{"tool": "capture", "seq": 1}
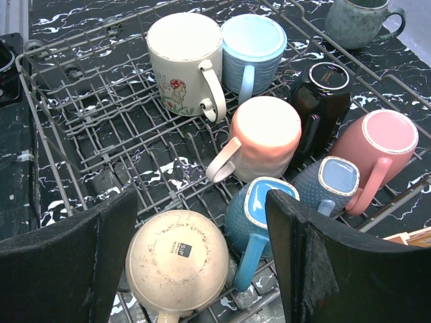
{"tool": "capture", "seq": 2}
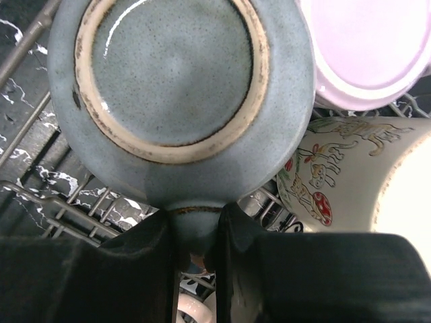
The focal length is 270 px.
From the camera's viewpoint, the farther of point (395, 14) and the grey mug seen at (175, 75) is point (395, 14).
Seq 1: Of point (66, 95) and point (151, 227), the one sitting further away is point (66, 95).
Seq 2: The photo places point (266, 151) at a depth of 3.6 inches.
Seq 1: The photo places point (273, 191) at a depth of 5.3 inches.
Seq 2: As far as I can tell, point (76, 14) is 3.1 inches from the camera.
